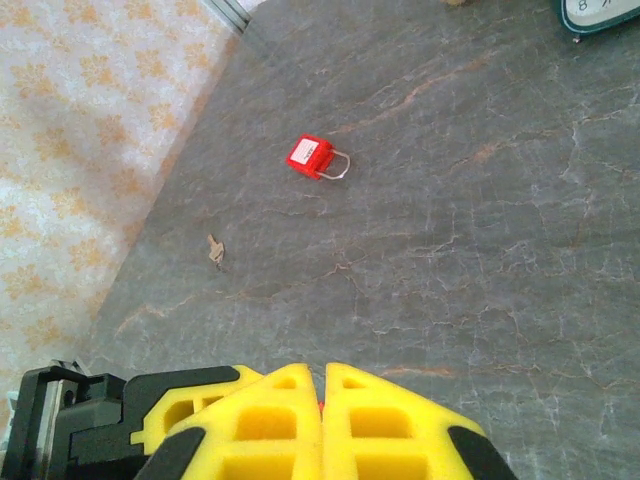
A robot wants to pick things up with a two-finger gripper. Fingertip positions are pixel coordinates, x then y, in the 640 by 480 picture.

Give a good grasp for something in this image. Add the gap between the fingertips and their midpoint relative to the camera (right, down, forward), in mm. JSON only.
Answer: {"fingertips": [[302, 184], [332, 137]], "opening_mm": 60, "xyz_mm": [-7, -82, 422]}

